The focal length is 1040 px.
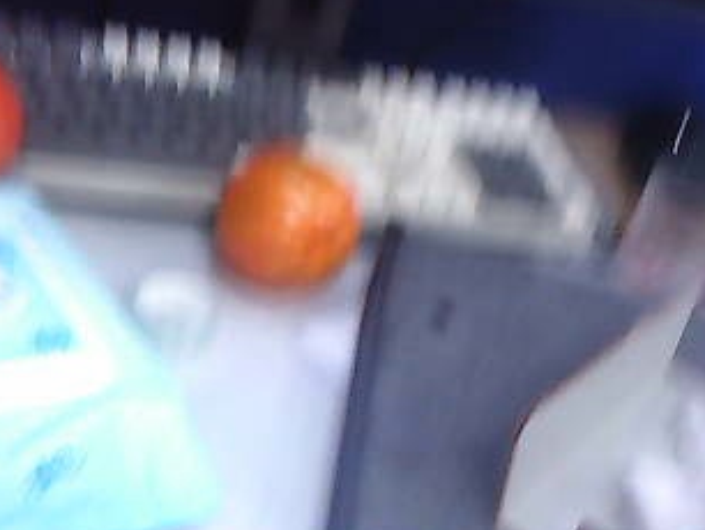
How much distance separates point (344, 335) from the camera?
0.541 metres

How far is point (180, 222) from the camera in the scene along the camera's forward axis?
0.584 metres

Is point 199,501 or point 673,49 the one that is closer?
point 199,501

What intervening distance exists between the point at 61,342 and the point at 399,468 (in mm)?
144

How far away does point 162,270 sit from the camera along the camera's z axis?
0.542 meters

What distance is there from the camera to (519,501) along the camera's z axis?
0.427 m

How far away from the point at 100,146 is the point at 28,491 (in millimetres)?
253

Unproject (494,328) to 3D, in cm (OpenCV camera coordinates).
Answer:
(7.2, 3.2, 53.1)

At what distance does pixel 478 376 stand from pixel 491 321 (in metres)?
0.049

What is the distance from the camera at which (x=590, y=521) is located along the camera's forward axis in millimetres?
429

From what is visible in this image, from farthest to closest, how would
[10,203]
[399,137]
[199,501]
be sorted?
[399,137], [10,203], [199,501]

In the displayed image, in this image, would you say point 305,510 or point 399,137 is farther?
point 399,137

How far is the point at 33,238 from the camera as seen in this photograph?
470mm

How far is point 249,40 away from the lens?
68.6 centimetres

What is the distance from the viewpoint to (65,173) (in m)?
0.553

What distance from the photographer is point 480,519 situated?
419 millimetres

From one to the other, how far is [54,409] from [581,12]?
0.538 m

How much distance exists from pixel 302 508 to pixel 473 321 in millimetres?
147

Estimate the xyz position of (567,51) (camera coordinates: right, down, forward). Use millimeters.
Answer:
(165, -163, 794)

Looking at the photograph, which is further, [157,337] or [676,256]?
[676,256]

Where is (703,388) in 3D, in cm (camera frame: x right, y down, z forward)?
(17.9, 6.3, 52.7)

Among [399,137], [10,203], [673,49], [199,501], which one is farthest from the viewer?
[673,49]

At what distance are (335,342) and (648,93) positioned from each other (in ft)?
1.425
